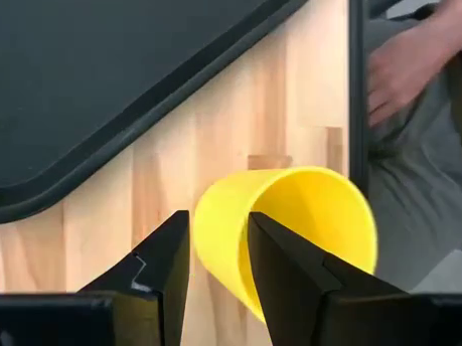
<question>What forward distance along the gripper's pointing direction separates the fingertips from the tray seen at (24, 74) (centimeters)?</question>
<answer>About 14.1 cm</answer>
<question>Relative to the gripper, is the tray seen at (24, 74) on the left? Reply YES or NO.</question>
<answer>YES</answer>
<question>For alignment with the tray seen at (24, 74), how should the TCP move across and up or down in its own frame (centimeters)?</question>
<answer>12.8 cm left, then 3.9 cm up</answer>
